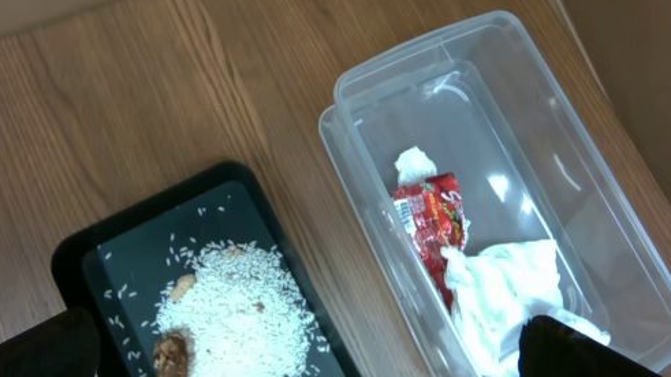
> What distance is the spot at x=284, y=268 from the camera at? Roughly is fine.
42 centimeters.
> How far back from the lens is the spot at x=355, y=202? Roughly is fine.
45 centimeters.
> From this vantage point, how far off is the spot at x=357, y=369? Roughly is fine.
42 centimeters.
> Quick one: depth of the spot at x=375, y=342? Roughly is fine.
43 centimeters.
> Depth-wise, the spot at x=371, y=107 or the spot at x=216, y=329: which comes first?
The spot at x=216, y=329.
